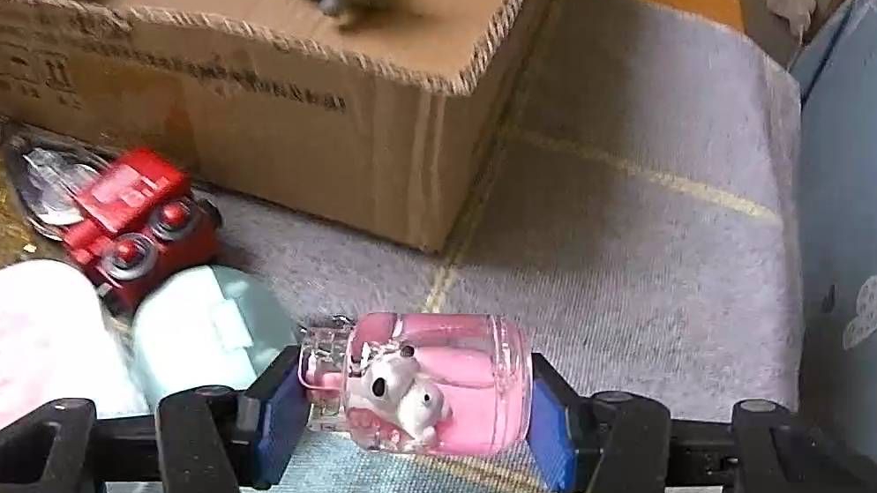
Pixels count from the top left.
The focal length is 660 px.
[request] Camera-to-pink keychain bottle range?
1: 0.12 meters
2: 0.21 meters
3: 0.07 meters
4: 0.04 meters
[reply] 1
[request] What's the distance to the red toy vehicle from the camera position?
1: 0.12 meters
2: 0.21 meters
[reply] 2
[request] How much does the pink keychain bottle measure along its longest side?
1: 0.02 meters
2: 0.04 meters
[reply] 2
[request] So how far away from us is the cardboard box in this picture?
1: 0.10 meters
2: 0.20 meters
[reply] 2
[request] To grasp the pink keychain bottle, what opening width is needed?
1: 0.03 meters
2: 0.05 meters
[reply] 1
